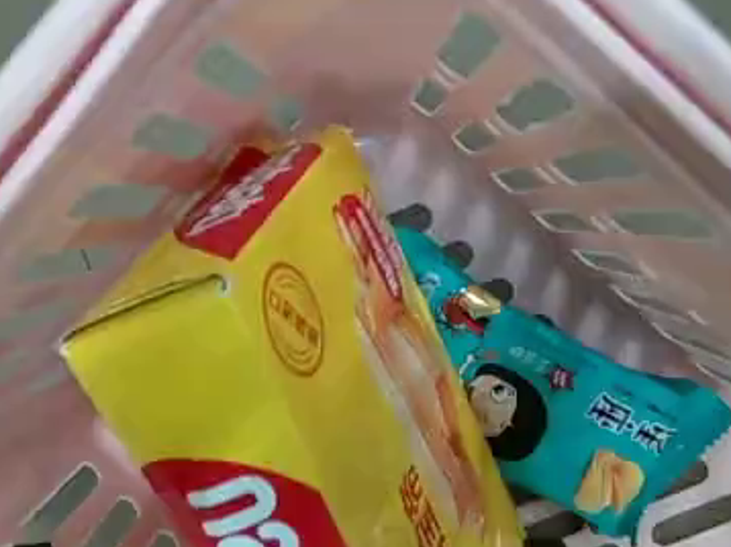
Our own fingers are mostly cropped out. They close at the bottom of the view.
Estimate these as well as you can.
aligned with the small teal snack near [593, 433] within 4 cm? nope
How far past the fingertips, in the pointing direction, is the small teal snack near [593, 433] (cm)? 7.4 cm forward.
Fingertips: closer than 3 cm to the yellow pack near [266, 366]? nope
